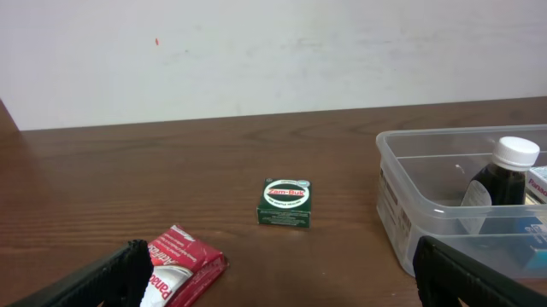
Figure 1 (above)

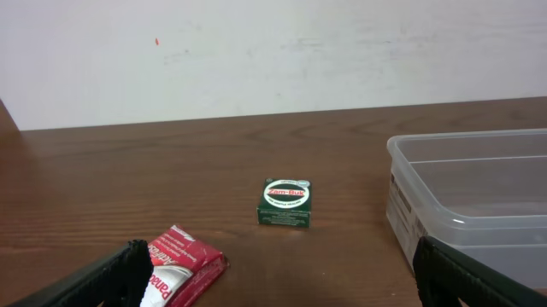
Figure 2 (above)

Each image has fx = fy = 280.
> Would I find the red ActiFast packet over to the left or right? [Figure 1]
left
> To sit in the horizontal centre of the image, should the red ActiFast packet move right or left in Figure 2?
right
